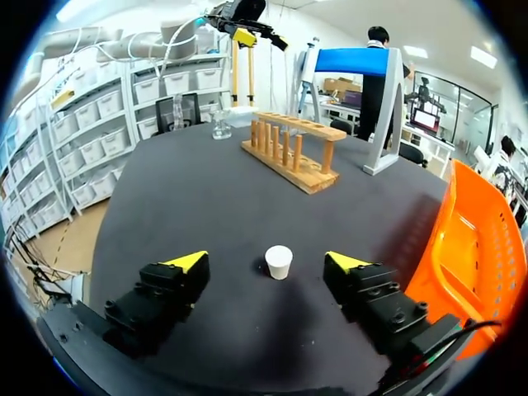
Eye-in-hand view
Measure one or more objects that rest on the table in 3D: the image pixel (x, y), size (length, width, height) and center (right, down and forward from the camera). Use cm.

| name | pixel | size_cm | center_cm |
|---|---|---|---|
| white rubber stopper | [279, 258] | [2.1, 1.8, 2.6] | [1.2, 5.6, 13.7] |

